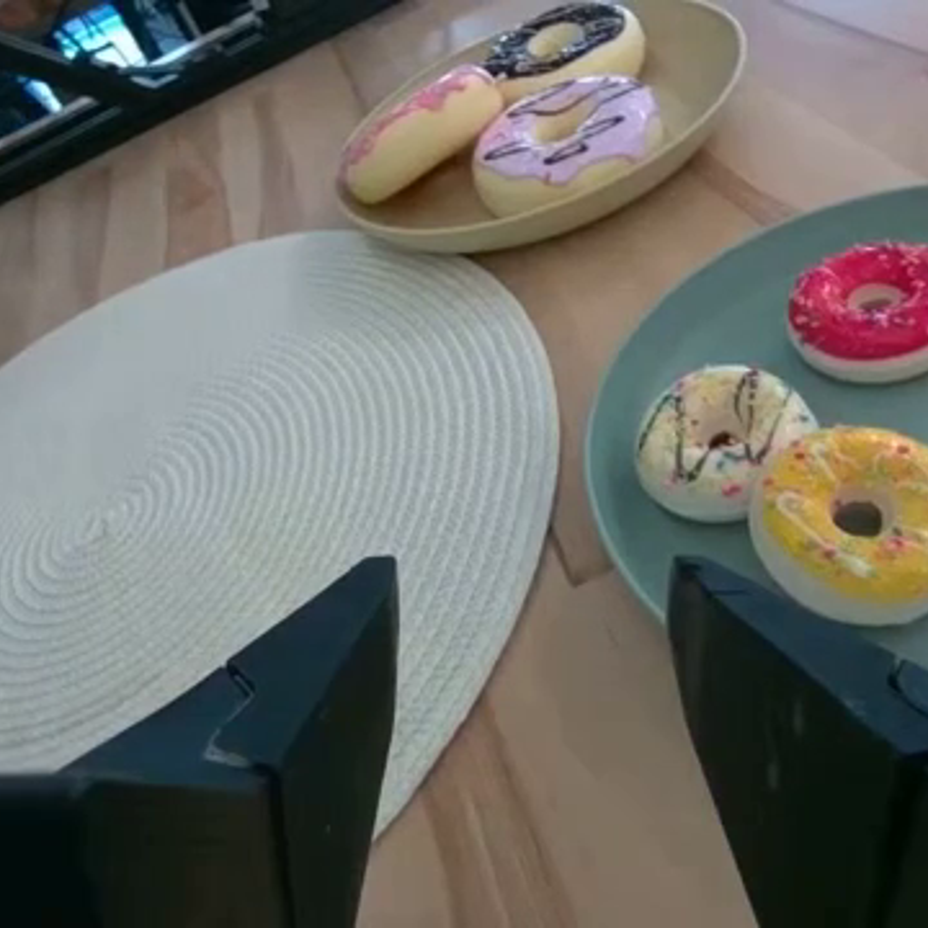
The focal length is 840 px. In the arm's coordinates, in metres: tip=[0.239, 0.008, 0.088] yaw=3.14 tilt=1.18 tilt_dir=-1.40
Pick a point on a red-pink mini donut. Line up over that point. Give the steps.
Red-pink mini donut: pixel (882, 308)
Where the gripper would land: (703, 857)
Gap right in the image ≈ 0.081 m
Gap up in the image ≈ 0.132 m
Image right, in the arm's axes = (cos(yaw), sin(yaw)) = (cos(3.14), sin(3.14)) = (-1.000, 0.002)
Image up, in the arm's axes = (-sin(yaw), cos(yaw)) = (-0.002, -1.000)
Move = gap right × image right + gap up × image up = 0.081 × (-1.000, 0.002) + 0.132 × (-0.002, -1.000) = (-0.081, -0.132) m
New position = tip + move = (0.239, 0.008) + (-0.081, -0.132) = (0.158, -0.124) m
Distance to move = √((-0.081)² + (-0.132)²) = 0.155 m
Lined up to begin with (within 0.02 m)? 0.155 ≥ 0.02, so no
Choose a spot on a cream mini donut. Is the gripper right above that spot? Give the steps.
Cream mini donut: pixel (426, 130)
Where the gripper would land: (703, 857)
Gap right in the image ≈ -0.049 m
Gap up in the image ≈ 0.286 m
Image right, in the arm's axes = (cos(yaw), sin(yaw)) = (cos(3.14), sin(3.14)) = (-1.000, 0.002)
Image up, in the arm's axes = (-sin(yaw), cos(yaw)) = (-0.002, -1.000)
Move = gap right × image right + gap up × image up = -0.049 × (-1.000, 0.002) + 0.286 × (-0.002, -1.000) = (0.048, -0.286) m
New position = tip + move = (0.239, 0.008) + (0.048, -0.286) = (0.287, -0.278) m
Distance to move = √(0.048² + (-0.286)²) = 0.290 m
Lined up (within 0.02 m)? 0.290 ≥ 0.02, so no
